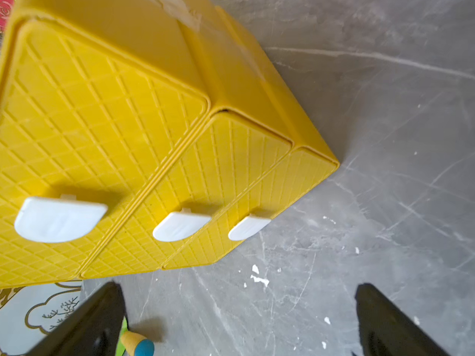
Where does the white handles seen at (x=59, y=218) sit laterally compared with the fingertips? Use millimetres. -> Should be 87 millimetres left.
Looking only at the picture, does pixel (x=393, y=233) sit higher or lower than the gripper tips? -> In the picture, pixel (x=393, y=233) appears higher than the gripper tips.
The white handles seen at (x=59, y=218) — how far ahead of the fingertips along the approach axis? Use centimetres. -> It's 3.6 centimetres.
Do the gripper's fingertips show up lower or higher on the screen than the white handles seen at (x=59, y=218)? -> The gripper's fingertips are lower in the photo.
